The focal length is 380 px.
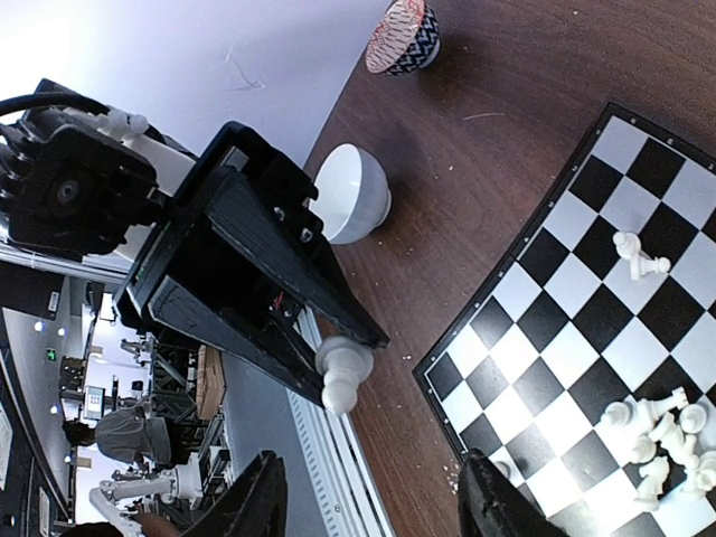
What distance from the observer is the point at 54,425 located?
2481mm

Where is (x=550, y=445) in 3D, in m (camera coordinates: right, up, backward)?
(0.122, -0.117, -0.208)

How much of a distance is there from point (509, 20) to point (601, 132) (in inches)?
7.72

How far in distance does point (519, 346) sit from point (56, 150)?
10.68 inches

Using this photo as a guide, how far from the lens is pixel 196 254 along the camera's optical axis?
0.14 m

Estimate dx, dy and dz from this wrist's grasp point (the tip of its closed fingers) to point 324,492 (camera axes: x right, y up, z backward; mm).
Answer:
(-52, -243, -344)

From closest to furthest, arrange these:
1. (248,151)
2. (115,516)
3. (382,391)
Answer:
(248,151) < (382,391) < (115,516)

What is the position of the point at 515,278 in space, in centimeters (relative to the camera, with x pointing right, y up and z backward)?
(11.1, -0.9, -26.3)

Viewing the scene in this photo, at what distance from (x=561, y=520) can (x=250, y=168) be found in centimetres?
27.2

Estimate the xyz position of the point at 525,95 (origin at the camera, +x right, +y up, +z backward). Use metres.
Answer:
(0.145, 0.152, -0.297)

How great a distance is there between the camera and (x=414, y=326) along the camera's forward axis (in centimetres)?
37.0

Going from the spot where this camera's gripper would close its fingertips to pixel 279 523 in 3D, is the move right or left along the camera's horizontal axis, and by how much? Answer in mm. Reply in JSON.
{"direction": "left", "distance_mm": 24}

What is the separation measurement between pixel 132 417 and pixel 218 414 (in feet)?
7.24

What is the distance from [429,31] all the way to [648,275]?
346mm

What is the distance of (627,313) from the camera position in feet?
0.61

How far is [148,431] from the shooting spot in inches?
93.46

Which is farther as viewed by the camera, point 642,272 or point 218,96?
point 218,96

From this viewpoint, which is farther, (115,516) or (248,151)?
(115,516)

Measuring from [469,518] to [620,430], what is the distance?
158 millimetres

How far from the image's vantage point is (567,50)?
26.0 centimetres

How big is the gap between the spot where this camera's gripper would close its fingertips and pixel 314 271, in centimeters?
6.4

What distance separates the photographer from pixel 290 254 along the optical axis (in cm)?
12.4

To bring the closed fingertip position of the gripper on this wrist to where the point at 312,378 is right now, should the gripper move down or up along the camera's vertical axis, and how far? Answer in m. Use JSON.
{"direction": "up", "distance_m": 0.017}

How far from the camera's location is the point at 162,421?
249.7 cm

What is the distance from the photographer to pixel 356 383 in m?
0.11

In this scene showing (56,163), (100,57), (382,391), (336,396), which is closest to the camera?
(56,163)

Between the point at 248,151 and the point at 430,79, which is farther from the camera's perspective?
the point at 430,79
